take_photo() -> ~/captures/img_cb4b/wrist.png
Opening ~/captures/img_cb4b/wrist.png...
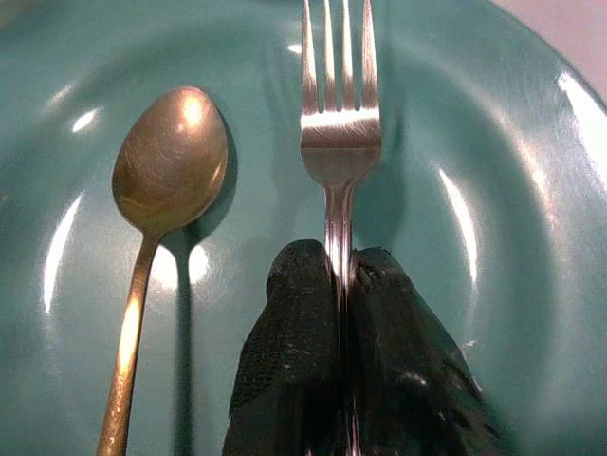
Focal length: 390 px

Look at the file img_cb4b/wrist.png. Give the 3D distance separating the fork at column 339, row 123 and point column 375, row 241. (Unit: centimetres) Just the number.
3.5
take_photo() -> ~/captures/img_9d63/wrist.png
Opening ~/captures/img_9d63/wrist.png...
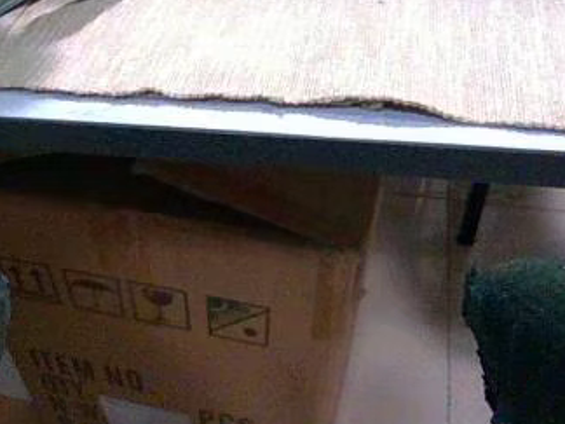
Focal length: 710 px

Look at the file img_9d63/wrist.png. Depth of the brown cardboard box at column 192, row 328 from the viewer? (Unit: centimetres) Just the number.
56.2
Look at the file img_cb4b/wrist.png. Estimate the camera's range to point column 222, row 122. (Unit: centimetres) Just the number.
12.8
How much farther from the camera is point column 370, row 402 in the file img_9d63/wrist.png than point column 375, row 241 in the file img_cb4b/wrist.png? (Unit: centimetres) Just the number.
80.3
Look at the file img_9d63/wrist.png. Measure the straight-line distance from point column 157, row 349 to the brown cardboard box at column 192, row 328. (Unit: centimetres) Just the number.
5.5
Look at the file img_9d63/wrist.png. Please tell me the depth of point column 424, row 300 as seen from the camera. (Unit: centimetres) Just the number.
101.1
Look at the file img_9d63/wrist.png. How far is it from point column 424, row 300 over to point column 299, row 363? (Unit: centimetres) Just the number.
48.4
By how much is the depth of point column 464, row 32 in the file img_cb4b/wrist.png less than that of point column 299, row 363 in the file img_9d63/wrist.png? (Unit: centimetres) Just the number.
44.5
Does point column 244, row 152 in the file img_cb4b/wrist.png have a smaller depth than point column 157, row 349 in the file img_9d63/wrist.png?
yes
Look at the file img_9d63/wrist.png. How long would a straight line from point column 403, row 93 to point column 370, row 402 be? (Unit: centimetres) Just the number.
70.9
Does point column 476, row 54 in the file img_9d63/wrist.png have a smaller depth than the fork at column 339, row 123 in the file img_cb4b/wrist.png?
no
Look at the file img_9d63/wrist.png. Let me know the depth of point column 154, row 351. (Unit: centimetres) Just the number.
60.1
